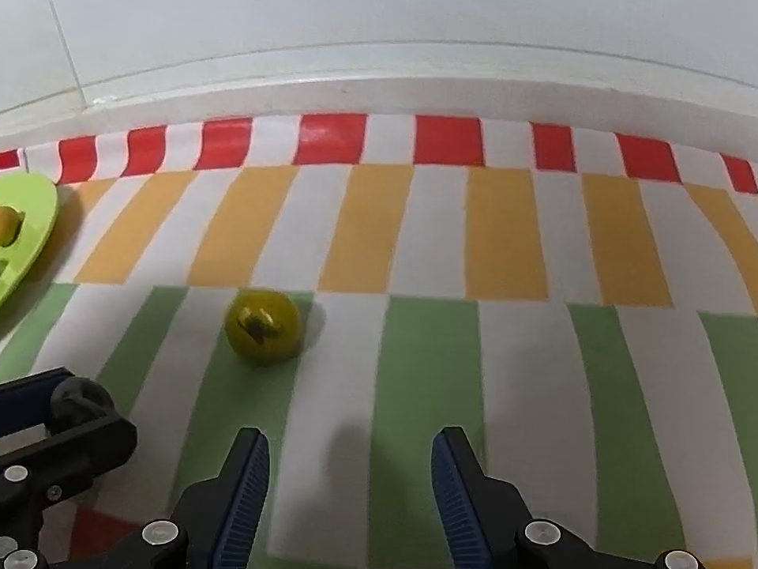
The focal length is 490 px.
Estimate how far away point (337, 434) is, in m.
0.17
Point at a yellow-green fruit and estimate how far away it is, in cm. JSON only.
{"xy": [261, 320], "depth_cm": 17.6}
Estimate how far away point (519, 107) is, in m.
0.28
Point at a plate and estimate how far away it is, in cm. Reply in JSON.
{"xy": [28, 192], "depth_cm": 29.1}
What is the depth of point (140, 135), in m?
0.32
